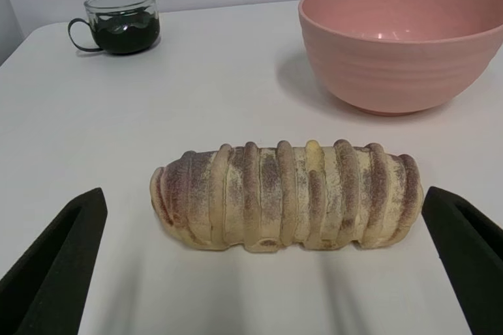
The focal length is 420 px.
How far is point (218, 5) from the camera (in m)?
0.599
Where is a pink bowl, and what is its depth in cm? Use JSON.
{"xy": [398, 53], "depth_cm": 27.4}
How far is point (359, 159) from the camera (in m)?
0.225
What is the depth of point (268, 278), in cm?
22.9
